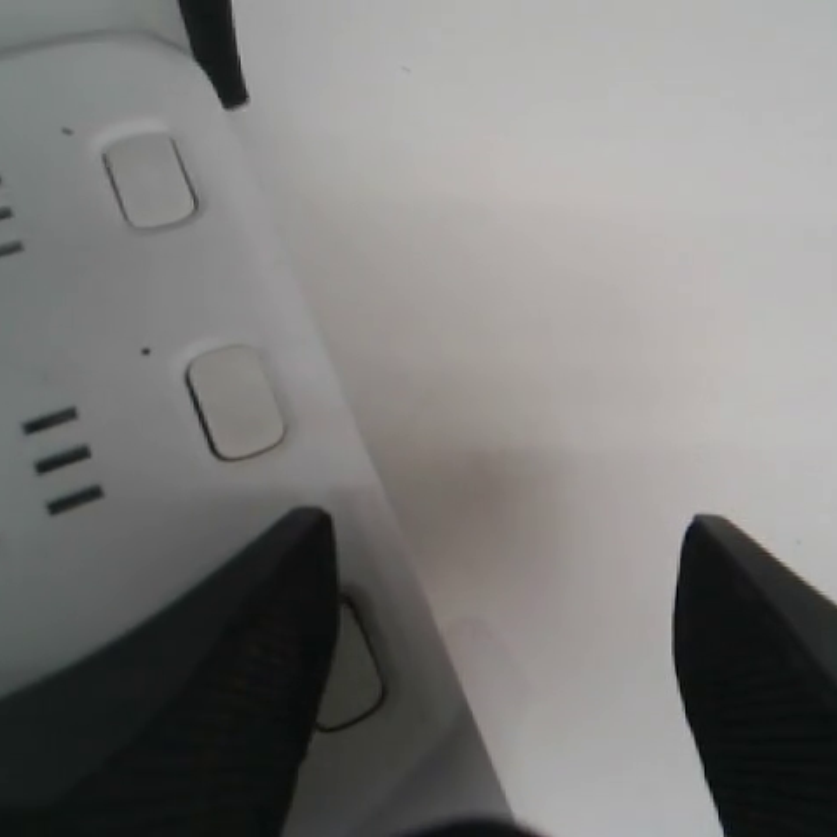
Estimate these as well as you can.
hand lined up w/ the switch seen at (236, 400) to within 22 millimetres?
No
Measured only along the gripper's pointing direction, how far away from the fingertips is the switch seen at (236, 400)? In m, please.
Something like 0.014 metres.
